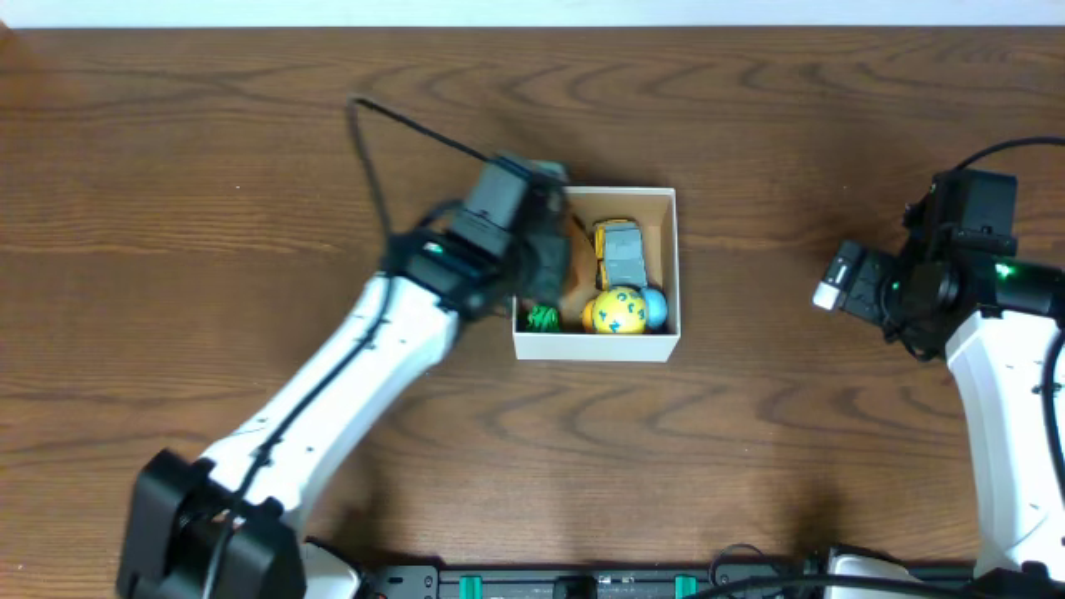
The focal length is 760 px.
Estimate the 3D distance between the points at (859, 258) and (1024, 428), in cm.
29.1
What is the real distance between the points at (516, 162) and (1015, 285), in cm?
35.8
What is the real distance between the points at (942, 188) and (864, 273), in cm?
11.7
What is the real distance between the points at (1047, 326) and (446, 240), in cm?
41.0
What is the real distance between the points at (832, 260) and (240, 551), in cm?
57.5
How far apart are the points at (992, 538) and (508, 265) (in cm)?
38.1
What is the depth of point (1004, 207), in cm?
57.7
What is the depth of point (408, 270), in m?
0.53
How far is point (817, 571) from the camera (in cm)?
70.6
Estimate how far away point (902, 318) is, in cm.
65.4
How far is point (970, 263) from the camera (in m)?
0.53
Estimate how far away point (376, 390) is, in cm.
47.7
